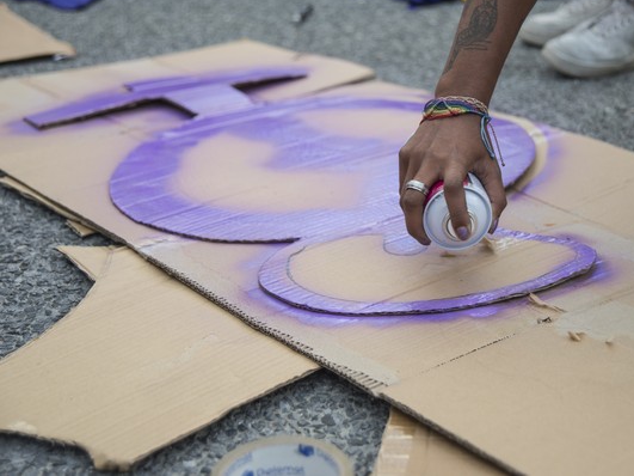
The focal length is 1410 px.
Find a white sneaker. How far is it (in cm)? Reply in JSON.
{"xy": [610, 42], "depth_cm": 211.5}
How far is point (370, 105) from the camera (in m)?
1.920
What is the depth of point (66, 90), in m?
2.006
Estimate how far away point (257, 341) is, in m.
1.399
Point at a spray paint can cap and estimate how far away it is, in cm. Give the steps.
Location: (444, 223)
Endpoints: (426, 235), (487, 197)
Size in the image = sqrt((487 - 426)**2 + (235 - 197)**2) = 72 px
True size ~ 7.1 cm
Distance = focal length * true size / size in the image = 1410 * 7.1 / 72 = 139.0 cm
